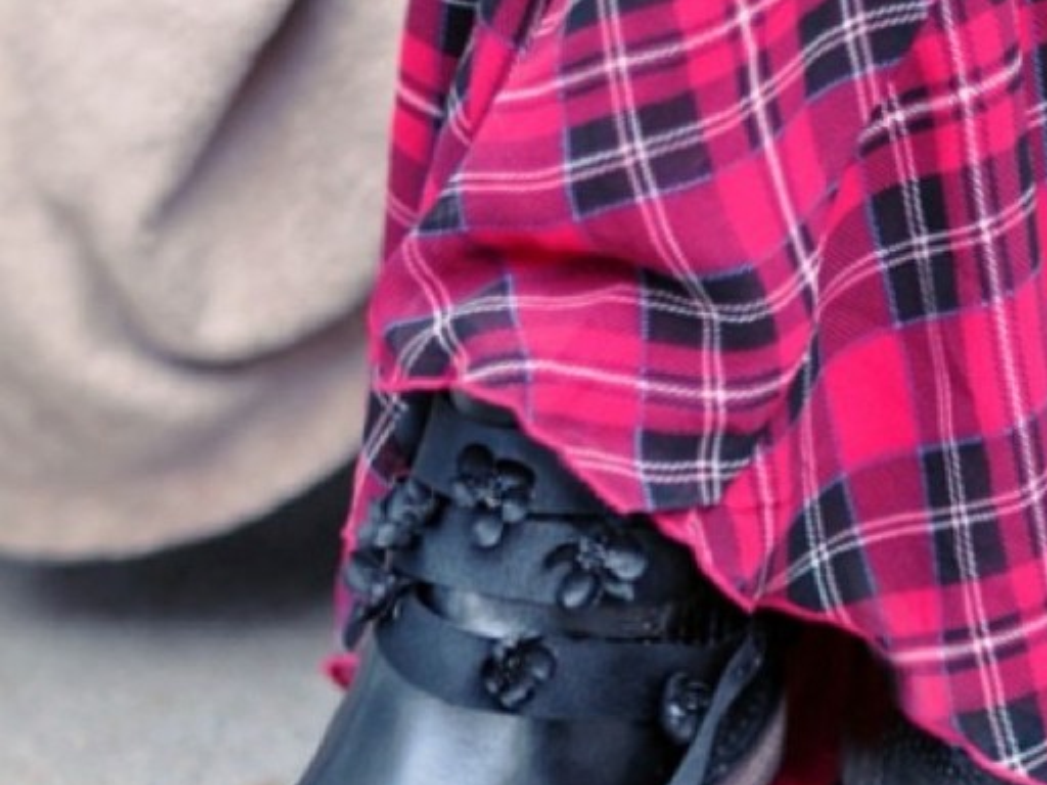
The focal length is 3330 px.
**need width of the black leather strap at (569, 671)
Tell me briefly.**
Somewhere near 1.0 inches.

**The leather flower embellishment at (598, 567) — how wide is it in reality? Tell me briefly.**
Maybe 1.2 inches.

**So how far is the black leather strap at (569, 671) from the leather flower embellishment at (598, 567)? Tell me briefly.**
~1.4 inches

